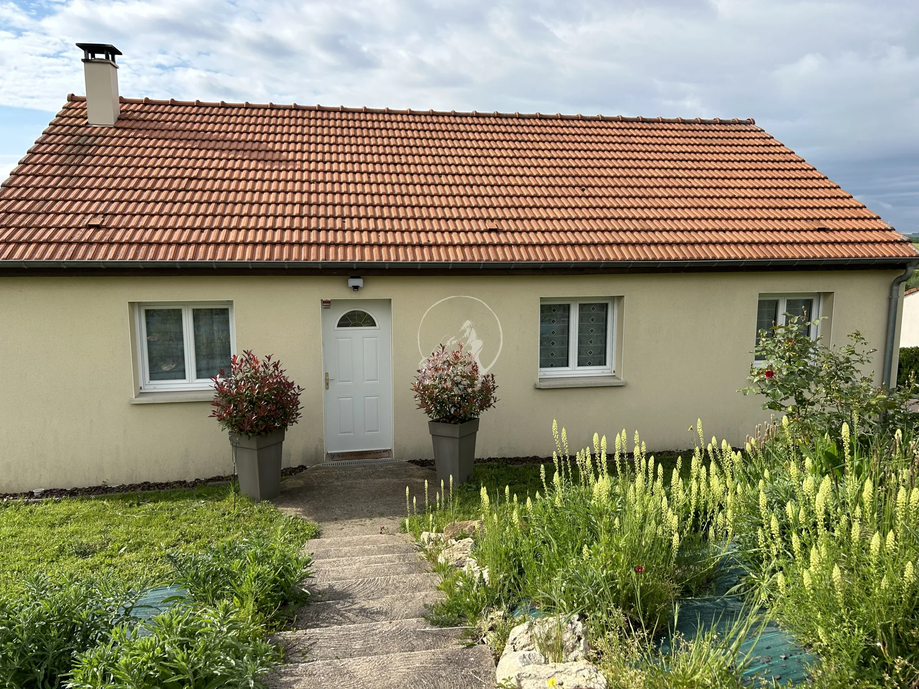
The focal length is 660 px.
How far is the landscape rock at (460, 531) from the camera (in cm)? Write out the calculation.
Endpoints: (442, 532), (481, 527)
Actual span ≈ 34.7 cm
Apparent span = √((481 − 442)² + (532 − 527)²) = 39 px
Depth = focal length × actual span / apparent span = 660 × 34.7 / 39 = 587.2 cm
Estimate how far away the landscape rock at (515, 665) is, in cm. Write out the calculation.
Endpoints: (497, 683), (540, 652)
Actual span ≈ 26.3 cm
Apparent span = √((540 − 497)² + (683 − 652)²) = 53 px
Depth = focal length × actual span / apparent span = 660 × 26.3 / 53 = 327.5 cm
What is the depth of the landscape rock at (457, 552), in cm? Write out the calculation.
Endpoints: (438, 555), (471, 554)
Actual span ≈ 25.8 cm
Apparent span = √((471 − 438)² + (555 − 554)²) = 33 px
Depth = focal length × actual span / apparent span = 660 × 25.8 / 33 = 516.0 cm
